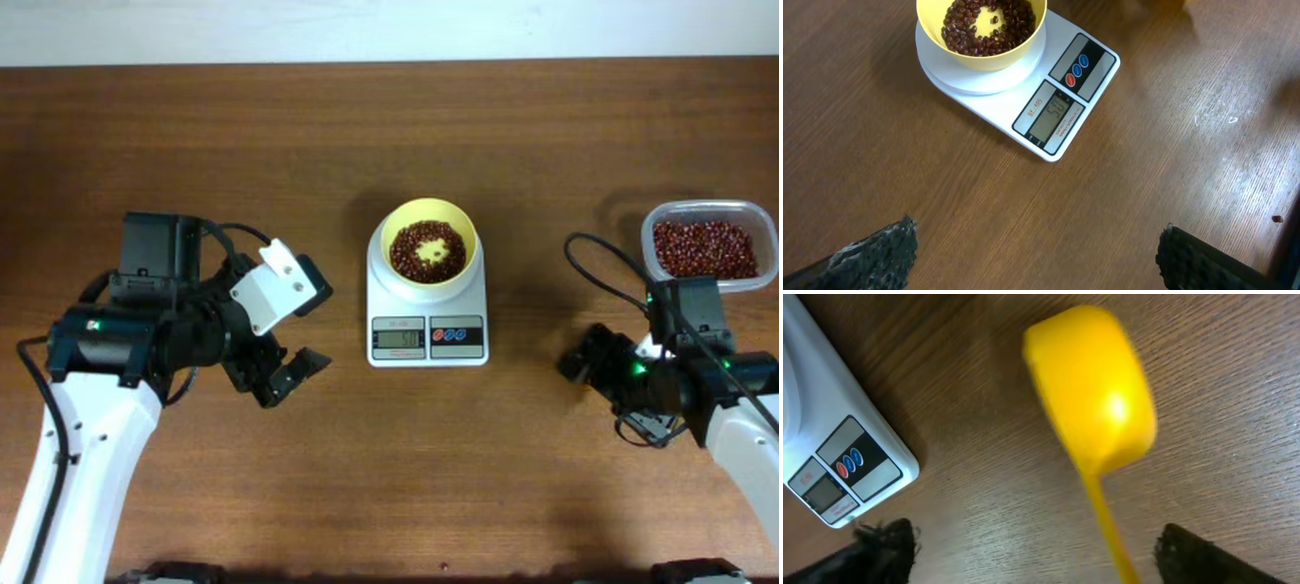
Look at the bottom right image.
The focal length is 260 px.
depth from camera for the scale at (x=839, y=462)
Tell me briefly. Estimated at 208mm.
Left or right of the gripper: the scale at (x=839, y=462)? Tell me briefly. Confirmed: left.
